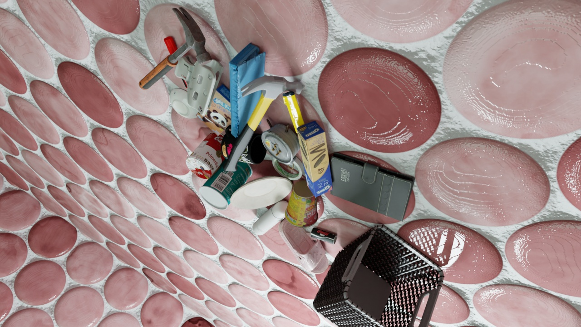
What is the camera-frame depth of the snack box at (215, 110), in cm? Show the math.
Opposite edges: (229, 89), (209, 127)
True size across the view: about 11.7 cm
Apparent size = sqrt((229 - 209)^2 + (127 - 89)^2) = 43 px
Focal length: about 420 px
Depth = focal length * true size / apparent size = 420 * 11.7 / 43 = 114.3 cm
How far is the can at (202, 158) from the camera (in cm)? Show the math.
Opposite edges: (223, 136), (191, 171)
True size across the view: about 14.1 cm
Apparent size = sqrt((223 - 191)^2 + (171 - 136)^2) = 47 px
Depth = focal length * true size / apparent size = 420 * 14.1 / 47 = 126.0 cm
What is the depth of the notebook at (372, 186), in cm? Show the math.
Opposite edges: (330, 168), (410, 196)
True size across the view: about 21.8 cm
Apparent size = sqrt((410 - 330)^2 + (196 - 168)^2) = 85 px
Depth = focal length * true size / apparent size = 420 * 21.8 / 85 = 107.7 cm
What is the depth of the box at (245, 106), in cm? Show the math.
Opposite edges: (245, 46), (240, 134)
True size across the view: about 20.9 cm
Apparent size = sqrt((245 - 240)^2 + (134 - 46)^2) = 88 px
Depth = focal length * true size / apparent size = 420 * 20.9 / 88 = 99.8 cm
